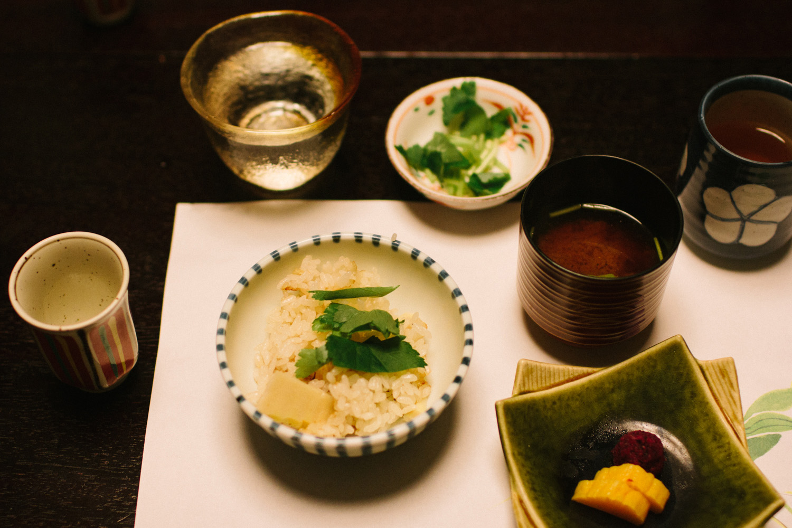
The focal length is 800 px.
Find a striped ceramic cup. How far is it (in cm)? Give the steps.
Location: (77, 307)
Endpoints: (52, 236), (106, 389)
Size in pixels = √((106 − 52)² + (389 − 236)²) = 162 px
Real size ≈ 7.6 cm
Distance from the camera = focal length × real size ÷ size in pixels = 800 × 7.6 ÷ 162 = 37.5 cm
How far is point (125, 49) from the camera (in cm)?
55.6
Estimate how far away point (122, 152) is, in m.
0.490
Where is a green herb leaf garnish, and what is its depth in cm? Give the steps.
Location: (356, 350)
Endpoints: (301, 350), (416, 351)
Size in pixels = √((416 − 301)² + (351 − 350)²) = 115 px
Real size ≈ 5.1 cm
Distance from the camera = focal length × real size ÷ size in pixels = 800 × 5.1 ÷ 115 = 35.5 cm
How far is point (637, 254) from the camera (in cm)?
38.9
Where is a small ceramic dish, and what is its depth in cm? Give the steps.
Location: (408, 297)
Endpoints: (216, 337), (470, 323)
Size in pixels = √((470 − 216)² + (337 − 323)²) = 254 px
Real size ≈ 12.1 cm
Distance from the camera = focal length × real size ÷ size in pixels = 800 × 12.1 ÷ 254 = 38.1 cm
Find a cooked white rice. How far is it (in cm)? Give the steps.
Location: (342, 384)
Endpoints: (283, 279), (397, 420)
Size in pixels = √((397 − 283)² + (420 − 279)²) = 181 px
Real size ≈ 8.2 cm
Distance from the camera = focal length × real size ÷ size in pixels = 800 × 8.2 ÷ 181 = 36.2 cm
